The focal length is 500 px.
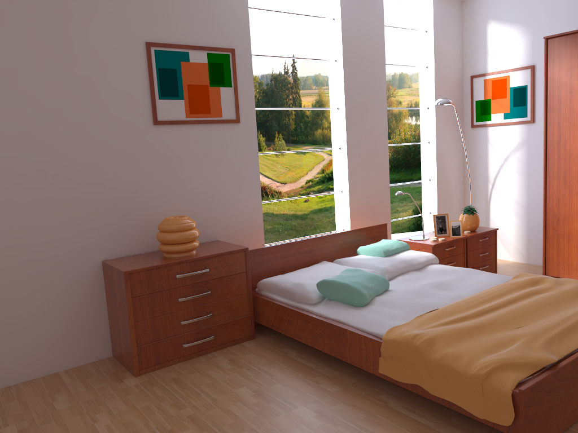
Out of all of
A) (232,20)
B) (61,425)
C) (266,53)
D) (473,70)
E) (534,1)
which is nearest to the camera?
(61,425)

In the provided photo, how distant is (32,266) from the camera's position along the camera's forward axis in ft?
9.39

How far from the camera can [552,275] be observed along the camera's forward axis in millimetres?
4172

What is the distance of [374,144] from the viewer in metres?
4.43

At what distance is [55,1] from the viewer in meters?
2.83

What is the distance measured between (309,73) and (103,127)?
3.80m

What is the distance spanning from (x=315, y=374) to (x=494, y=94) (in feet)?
11.4

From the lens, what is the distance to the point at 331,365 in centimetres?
285

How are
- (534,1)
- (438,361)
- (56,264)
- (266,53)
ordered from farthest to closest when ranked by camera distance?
(266,53) → (534,1) → (56,264) → (438,361)

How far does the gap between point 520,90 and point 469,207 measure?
127 cm

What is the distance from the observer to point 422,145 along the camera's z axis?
5066 mm

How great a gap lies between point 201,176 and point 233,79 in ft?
2.40

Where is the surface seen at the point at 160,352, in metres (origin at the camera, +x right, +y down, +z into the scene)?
(-0.76, 0.79, 2.93)

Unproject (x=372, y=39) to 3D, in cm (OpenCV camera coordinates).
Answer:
(72, -153, 432)

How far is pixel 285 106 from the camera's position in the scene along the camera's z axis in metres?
6.26

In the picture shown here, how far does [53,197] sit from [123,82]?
0.82m

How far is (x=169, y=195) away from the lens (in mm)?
3324

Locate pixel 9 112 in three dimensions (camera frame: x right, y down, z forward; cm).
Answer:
(-153, -57, 274)

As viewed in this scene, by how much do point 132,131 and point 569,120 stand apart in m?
3.27

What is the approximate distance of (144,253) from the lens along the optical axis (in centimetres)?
325

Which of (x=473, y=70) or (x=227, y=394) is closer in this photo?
(x=227, y=394)

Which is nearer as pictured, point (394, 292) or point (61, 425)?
point (61, 425)
